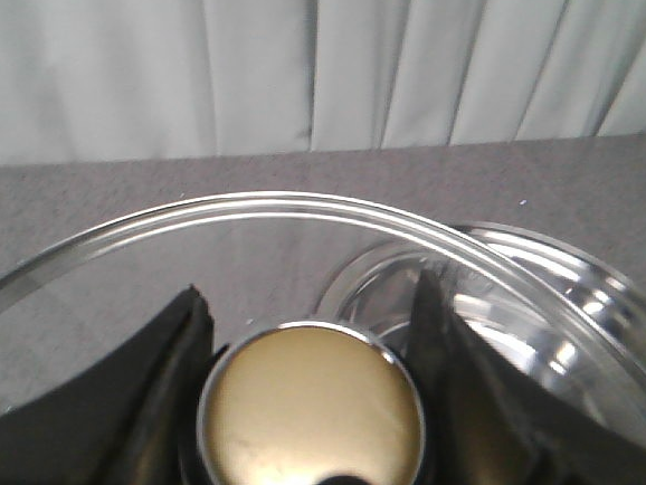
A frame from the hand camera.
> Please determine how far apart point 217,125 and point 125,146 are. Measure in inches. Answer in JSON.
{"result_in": 4.3}
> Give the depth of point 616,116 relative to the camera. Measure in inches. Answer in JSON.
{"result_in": 29.7}
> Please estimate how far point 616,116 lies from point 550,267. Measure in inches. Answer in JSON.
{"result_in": 19.0}
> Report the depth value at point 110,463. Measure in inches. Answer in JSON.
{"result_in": 2.7}
